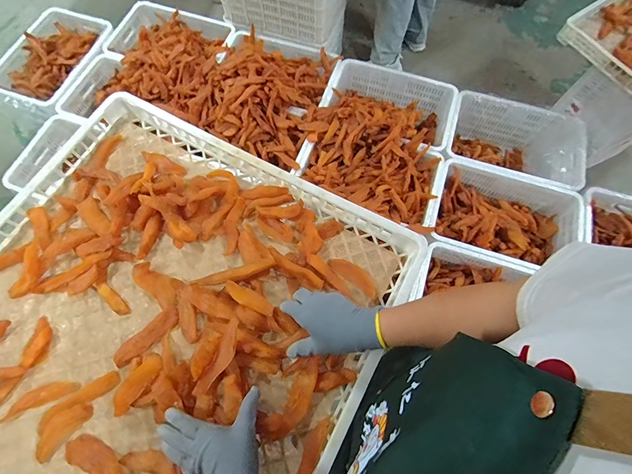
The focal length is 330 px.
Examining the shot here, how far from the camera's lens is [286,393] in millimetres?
514

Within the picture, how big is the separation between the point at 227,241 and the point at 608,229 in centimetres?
133.8

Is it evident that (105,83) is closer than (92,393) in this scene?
No

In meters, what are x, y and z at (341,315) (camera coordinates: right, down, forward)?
(0.037, 0.112, 0.480)

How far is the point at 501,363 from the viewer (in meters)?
0.225

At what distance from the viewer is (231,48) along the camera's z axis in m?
1.519

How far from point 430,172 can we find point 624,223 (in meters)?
0.687

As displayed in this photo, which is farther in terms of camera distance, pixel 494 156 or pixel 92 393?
pixel 494 156

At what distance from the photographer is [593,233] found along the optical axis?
119.8 centimetres

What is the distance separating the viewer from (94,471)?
47.1 cm

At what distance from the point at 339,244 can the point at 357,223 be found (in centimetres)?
5.4

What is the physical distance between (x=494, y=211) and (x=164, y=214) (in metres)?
1.161

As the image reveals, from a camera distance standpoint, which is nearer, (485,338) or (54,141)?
(485,338)

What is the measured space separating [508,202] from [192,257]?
1.266 m

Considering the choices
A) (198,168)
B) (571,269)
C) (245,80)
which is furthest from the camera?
(245,80)

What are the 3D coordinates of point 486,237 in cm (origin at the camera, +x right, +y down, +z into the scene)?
(62.8, 0.3, 122.3)

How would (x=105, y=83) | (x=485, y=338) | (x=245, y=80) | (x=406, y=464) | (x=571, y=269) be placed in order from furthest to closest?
(x=105, y=83) → (x=245, y=80) → (x=485, y=338) → (x=571, y=269) → (x=406, y=464)

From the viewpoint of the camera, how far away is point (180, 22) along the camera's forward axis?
1629 mm

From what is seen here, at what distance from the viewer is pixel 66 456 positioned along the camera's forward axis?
0.482 m

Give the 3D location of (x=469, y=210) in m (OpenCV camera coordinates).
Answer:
(0.603, -0.104, 1.304)

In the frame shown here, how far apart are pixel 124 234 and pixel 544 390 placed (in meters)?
0.646

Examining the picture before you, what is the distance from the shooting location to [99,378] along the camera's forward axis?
0.514 metres

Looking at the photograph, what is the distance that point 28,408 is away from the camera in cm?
50.2
